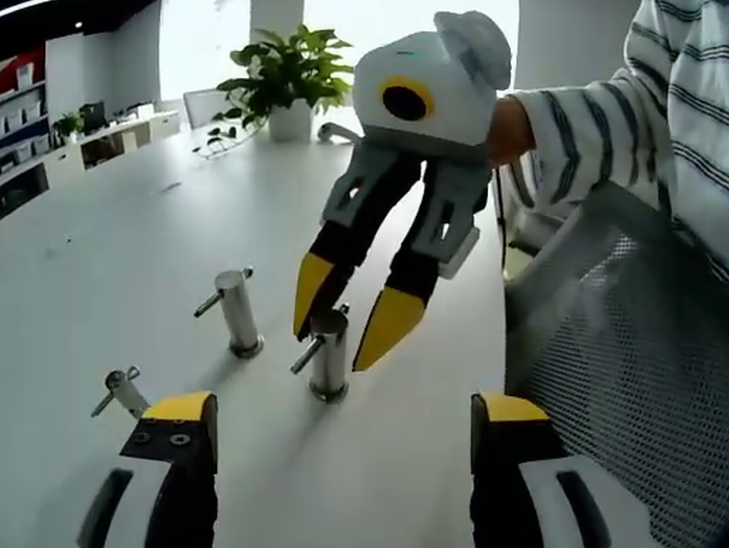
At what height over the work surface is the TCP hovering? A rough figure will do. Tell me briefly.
The tips are 6 cm up.
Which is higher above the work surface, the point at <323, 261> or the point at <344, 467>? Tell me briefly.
The point at <323, 261> is higher.
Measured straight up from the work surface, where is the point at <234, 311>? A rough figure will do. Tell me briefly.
Its height is 4 cm.
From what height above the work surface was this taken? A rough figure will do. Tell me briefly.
The camera is at 18 cm.
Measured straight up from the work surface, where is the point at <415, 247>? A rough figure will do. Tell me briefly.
It's 10 cm up.
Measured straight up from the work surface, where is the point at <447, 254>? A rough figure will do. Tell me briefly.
It's 10 cm up.
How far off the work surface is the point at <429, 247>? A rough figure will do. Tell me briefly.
Its height is 10 cm.
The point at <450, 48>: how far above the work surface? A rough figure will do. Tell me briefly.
Its height is 20 cm.
